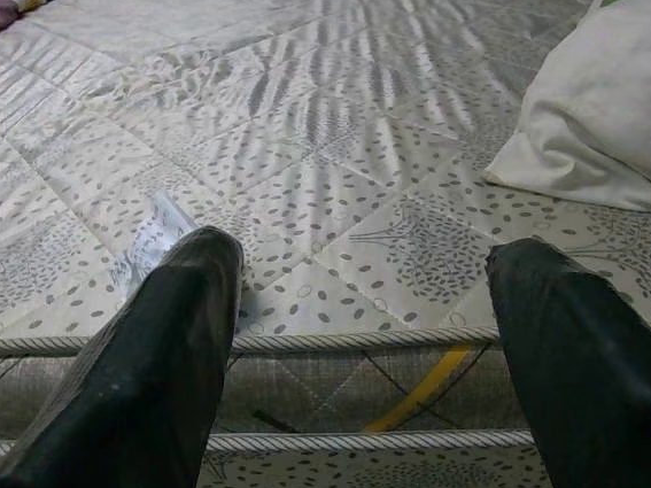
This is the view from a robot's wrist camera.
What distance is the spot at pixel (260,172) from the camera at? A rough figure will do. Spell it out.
Four hundred twenty-five millimetres.

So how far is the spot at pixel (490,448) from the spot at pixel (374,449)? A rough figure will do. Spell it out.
Seventy-four millimetres.

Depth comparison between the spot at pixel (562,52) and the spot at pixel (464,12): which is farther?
The spot at pixel (464,12).

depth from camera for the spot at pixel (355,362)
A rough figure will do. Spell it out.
Two hundred eighty-four millimetres.

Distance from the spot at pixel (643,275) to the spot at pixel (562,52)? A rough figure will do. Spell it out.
One hundred eighty-two millimetres.

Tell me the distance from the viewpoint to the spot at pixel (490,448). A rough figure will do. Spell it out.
Three hundred three millimetres.

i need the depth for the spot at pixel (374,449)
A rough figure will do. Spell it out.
Three hundred two millimetres.

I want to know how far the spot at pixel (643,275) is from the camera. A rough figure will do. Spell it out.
Three hundred three millimetres.

